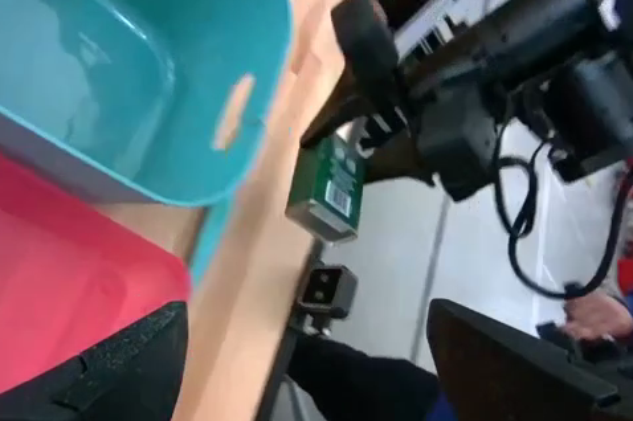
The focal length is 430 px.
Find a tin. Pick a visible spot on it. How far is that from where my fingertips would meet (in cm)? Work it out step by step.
Where the fingertips would meet: pixel (310, 317), depth ≈ 11.0 cm
Tin: pixel (327, 192), depth ≈ 32.2 cm
Forward = object depth − fingertip depth = 32.2 − 11.0 = 21.2 cm
Right of the fingertips ≈ 3.2 cm
Down from the fingertips ≈ -5.6 cm
Straight-line distance = √(forward² + right² + down²) = √(21.2² + 3.2² + (-5.6)²) = 22.2 cm
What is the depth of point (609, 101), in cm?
25.8
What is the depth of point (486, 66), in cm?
28.3
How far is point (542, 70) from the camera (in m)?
0.286
